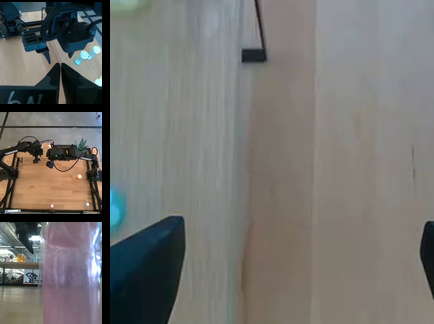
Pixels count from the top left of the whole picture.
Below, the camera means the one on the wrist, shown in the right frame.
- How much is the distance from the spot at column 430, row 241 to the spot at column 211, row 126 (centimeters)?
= 9.7
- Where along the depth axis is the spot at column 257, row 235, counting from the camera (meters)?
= 0.305
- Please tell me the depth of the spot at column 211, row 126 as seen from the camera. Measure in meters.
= 0.166
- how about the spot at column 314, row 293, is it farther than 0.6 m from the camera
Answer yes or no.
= No.
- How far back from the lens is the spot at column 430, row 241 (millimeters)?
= 100
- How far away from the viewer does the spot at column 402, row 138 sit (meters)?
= 0.308
